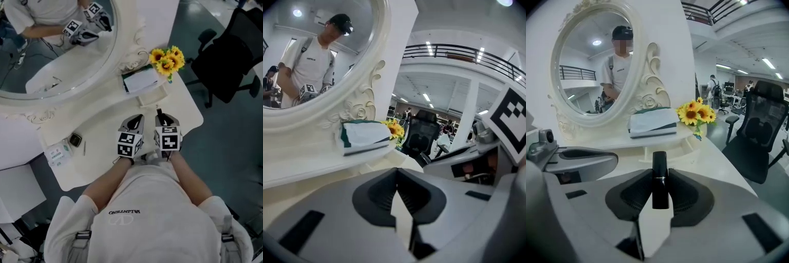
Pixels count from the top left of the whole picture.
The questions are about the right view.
Q: What's the camera-distance offset of point 654,78 beyond the black lipstick tube seen at 659,174? In centimeters, please. Digits only.
A: 15.8
Q: What's the camera-distance offset of point 622,102 beyond point 636,127? In centimeters, please. Digits only.
A: 4.1
Q: What's the camera-distance offset of point 613,85 beyond point 610,155? In centimeters, please. Digits only.
A: 16.4
Q: Not the pixel distance, the real one: how far is the black lipstick tube seen at 659,174 from point 636,127? In centimeters, please. Digits only.
A: 17.3
Q: Please report the distance between the lens and point 680,74. In centimeters, please. Digits only.
A: 29.4
Q: how far away is point 681,145 from the camera in this shot
In centimeters, please. Digits only.
A: 29.7
